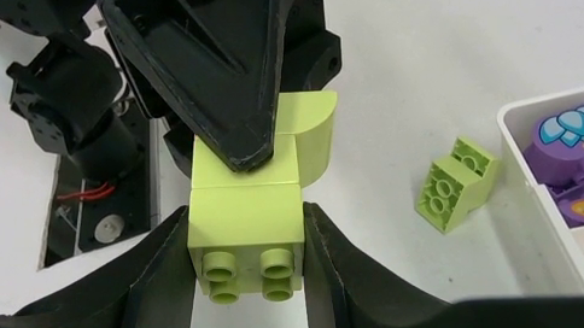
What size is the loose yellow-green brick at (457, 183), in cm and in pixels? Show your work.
True span ≈ 6.7 cm
Opposite edges: (431, 224), (481, 148)
Span in pixels = √((481 - 431)² + (224 - 148)²) = 91 px
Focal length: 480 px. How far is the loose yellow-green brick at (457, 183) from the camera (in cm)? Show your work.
Depth = focal length · true span / span in pixels = 480 · 6.7 / 91 = 35.3 cm
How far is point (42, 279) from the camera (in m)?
0.437
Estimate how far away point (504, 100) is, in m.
0.414
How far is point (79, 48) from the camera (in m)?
0.394
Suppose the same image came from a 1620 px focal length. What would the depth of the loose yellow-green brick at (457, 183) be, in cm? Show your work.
Depth = focal length · true span / span in pixels = 1620 · 6.7 / 91 = 119.3 cm
